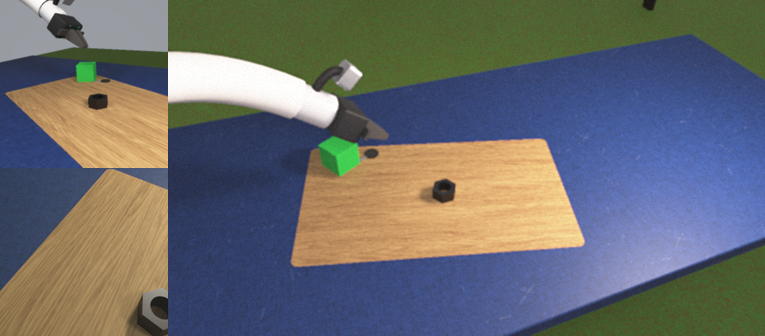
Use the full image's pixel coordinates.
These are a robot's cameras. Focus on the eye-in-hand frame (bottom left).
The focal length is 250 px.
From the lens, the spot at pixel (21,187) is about 36 cm away.
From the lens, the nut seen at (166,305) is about 24 cm away.
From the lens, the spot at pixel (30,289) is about 25 cm away.
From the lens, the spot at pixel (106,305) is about 25 cm away.
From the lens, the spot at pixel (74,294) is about 25 cm away.
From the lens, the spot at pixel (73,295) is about 25 cm away.
